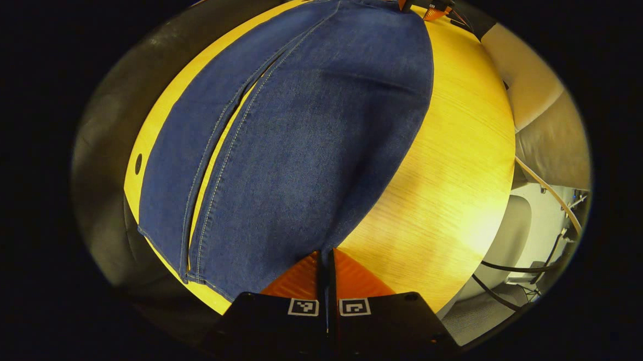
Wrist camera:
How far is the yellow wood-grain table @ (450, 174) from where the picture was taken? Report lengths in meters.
0.125 m
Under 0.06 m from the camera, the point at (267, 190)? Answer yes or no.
No
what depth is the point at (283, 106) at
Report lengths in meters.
0.163 m
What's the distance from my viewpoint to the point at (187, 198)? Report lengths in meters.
0.186 m
